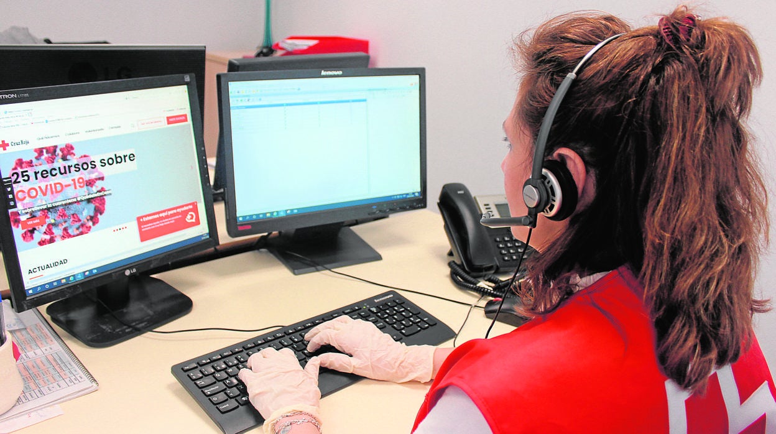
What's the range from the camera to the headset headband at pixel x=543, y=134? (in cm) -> 92.3 centimetres
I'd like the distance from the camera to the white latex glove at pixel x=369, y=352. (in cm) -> 116.7 centimetres
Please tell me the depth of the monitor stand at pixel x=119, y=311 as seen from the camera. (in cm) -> 129.8 centimetres
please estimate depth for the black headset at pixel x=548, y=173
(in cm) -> 92.8 centimetres
